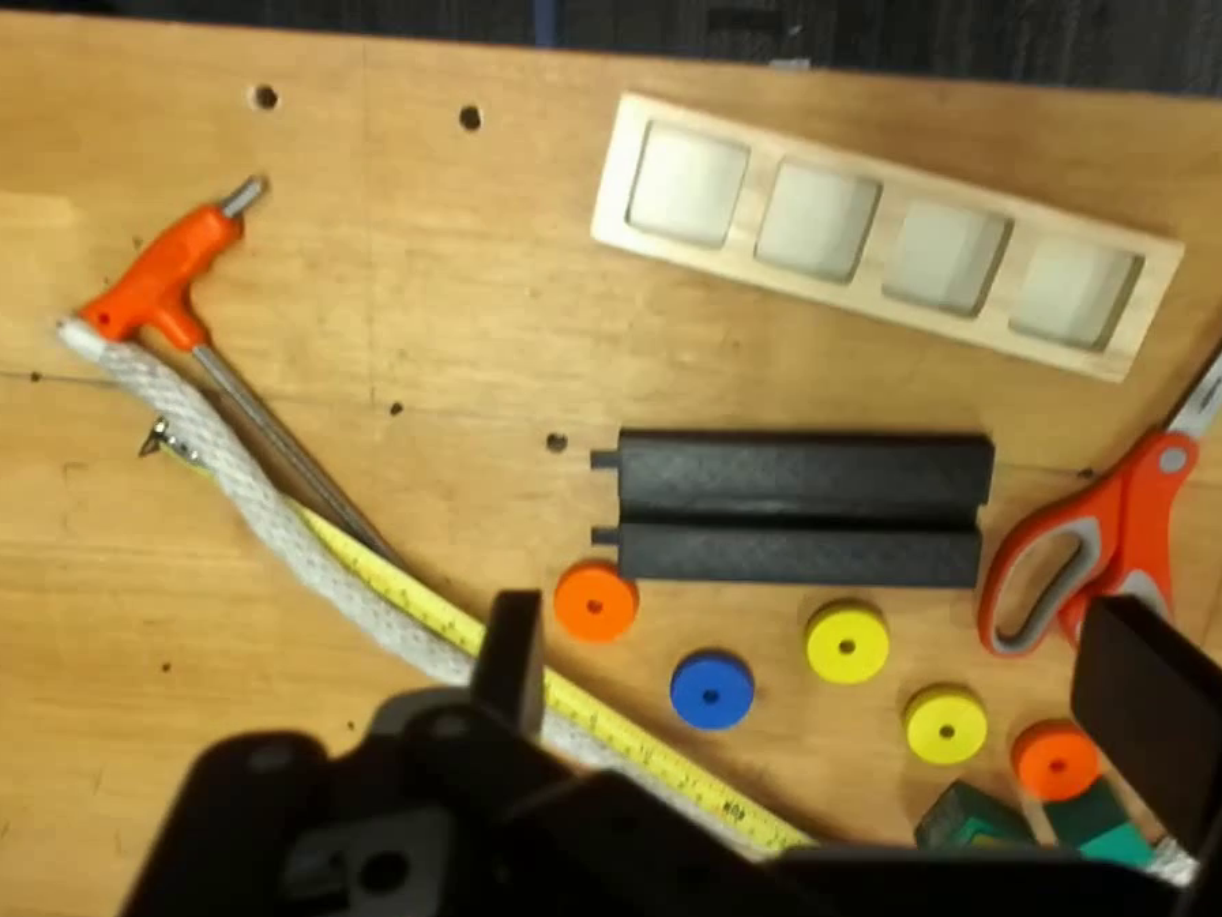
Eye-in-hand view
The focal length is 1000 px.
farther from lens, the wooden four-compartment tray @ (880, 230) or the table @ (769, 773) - The table.
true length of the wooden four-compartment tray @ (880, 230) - 9 inches.
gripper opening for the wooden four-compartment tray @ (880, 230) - 2 inches.
